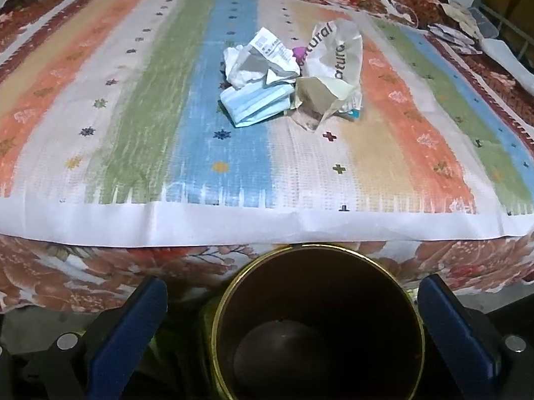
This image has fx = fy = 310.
From where the picture was taken, the blue face mask is about 386 mm away.
Lengthwise, the blue face mask comes in at around 90 mm.
